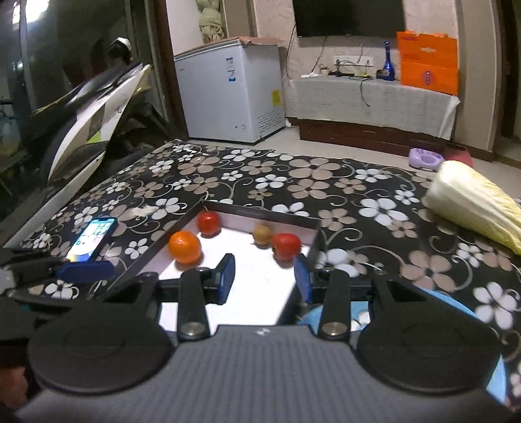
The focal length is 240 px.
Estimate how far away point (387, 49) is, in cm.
135.6
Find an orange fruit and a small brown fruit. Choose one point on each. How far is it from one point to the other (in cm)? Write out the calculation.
Orange fruit: pixel (183, 244), depth ~ 27.2 cm
Small brown fruit: pixel (261, 234), depth ~ 29.6 cm
Gap in the image plane ~ 9.2 cm
Depth gap = 29.6 - 27.2 = 2.4 cm
Straight-line distance = sqrt(gap in the image plane**2 + depth gap**2) = sqrt(9.2**2 + 2.4**2) = 9.5 cm
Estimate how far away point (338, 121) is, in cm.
165.0
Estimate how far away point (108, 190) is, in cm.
51.9
